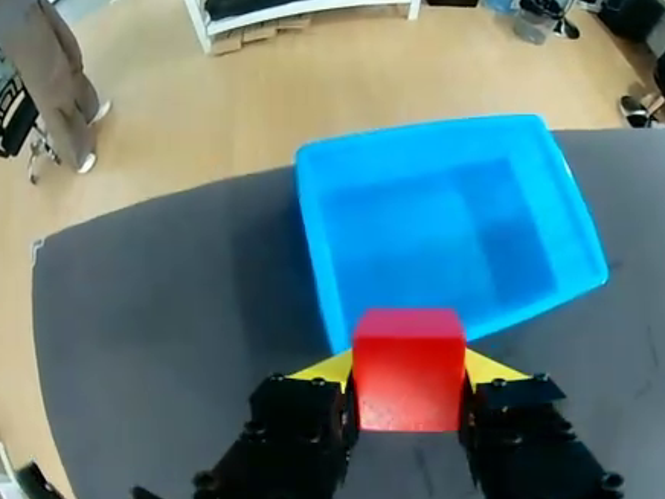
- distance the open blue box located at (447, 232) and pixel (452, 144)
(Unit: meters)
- 0.081 m.
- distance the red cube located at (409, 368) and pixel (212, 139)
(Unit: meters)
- 1.323 m.
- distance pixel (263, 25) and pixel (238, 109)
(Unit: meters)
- 0.530 m.
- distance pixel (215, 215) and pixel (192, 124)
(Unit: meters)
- 1.173 m.
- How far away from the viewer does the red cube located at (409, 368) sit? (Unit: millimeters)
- 90 mm.
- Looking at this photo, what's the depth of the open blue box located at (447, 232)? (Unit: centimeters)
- 28.0 cm.
